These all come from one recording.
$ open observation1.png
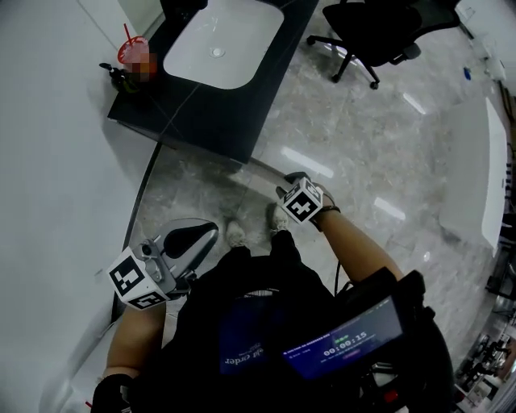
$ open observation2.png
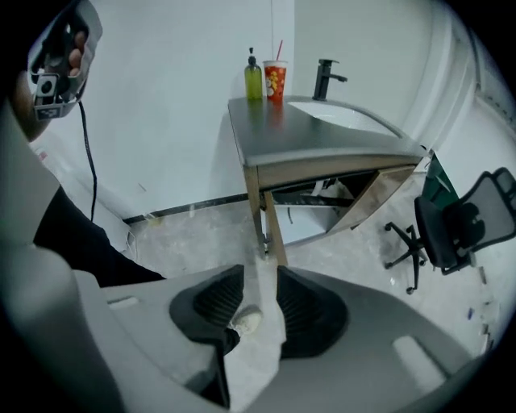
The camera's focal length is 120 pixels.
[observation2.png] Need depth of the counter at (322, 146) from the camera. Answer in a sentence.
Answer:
I'd estimate 15.8 centimeters.
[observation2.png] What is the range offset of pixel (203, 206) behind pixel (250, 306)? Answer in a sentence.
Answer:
That's about 36.6 centimeters.
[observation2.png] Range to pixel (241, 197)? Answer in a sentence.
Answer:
I'd say 96.9 centimeters.
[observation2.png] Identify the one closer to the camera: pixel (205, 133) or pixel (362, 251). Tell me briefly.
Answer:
Pixel (205, 133), it seems.
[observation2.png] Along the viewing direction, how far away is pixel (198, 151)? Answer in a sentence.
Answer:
It's about 60.5 centimeters away.
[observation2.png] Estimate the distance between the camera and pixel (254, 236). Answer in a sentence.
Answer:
I'd say 84.5 centimeters.
